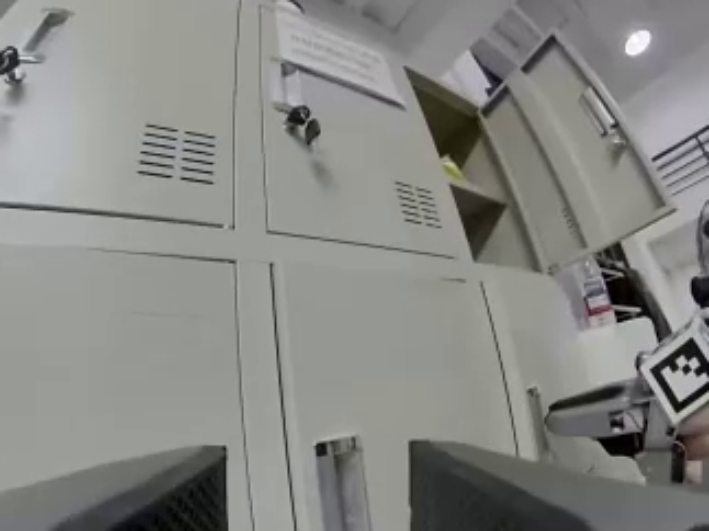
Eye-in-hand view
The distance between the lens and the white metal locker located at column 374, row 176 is 39.0 cm.
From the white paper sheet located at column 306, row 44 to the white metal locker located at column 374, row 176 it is 24.8 cm.
